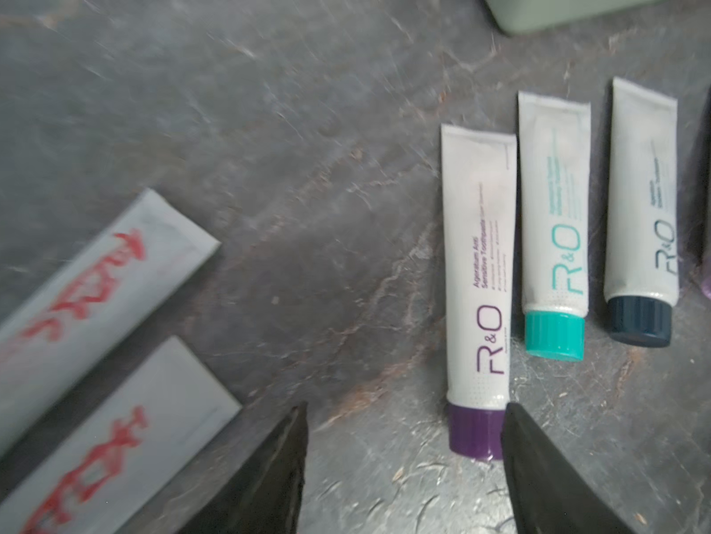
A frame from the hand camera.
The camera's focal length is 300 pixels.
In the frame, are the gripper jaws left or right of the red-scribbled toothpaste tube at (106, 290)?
Right
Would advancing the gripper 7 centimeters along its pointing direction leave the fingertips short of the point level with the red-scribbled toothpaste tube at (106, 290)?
No
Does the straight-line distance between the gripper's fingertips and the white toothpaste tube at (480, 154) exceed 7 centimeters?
Yes
